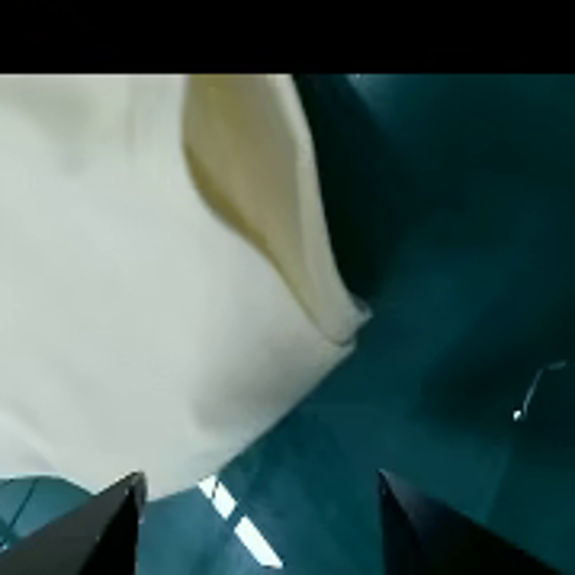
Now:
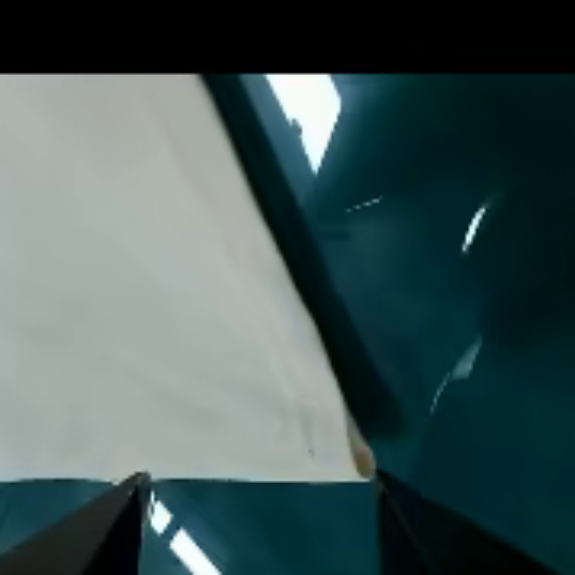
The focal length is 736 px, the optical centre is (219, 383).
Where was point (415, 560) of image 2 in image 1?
on the gripper
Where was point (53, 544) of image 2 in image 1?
on the gripper
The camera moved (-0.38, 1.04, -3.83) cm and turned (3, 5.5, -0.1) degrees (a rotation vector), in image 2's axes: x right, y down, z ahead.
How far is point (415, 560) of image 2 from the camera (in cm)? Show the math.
Match in image 1: it moves with the camera, so can't triangulate
Depth by eye ≈ 13.2 cm
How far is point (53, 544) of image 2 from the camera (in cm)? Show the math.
Match in image 1: it moves with the camera, so can't triangulate
Depth by eye ≈ 12.8 cm
